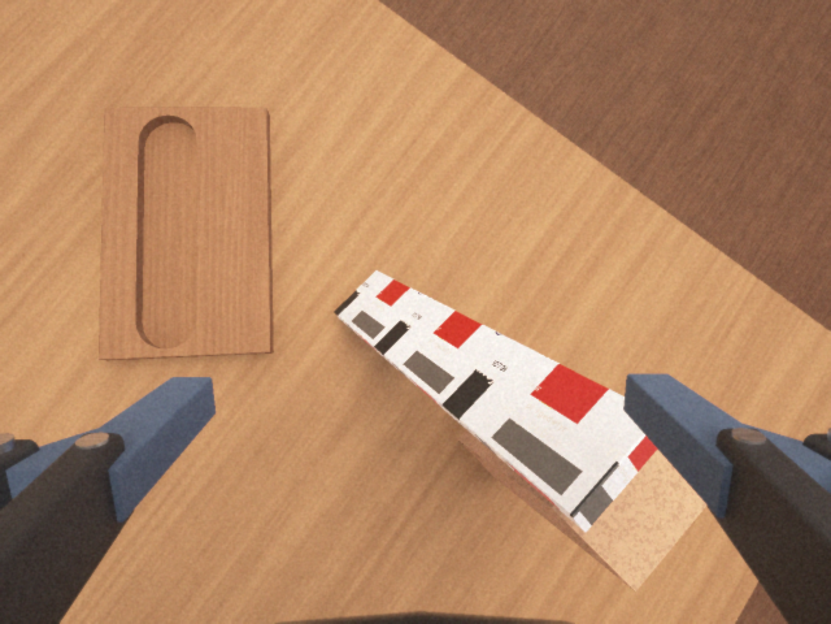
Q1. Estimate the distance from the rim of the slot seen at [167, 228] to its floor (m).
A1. 0.01

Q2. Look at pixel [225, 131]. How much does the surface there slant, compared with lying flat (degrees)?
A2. 0

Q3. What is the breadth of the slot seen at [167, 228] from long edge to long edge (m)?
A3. 0.04

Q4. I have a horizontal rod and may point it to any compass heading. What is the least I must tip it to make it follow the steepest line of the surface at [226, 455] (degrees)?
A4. 0

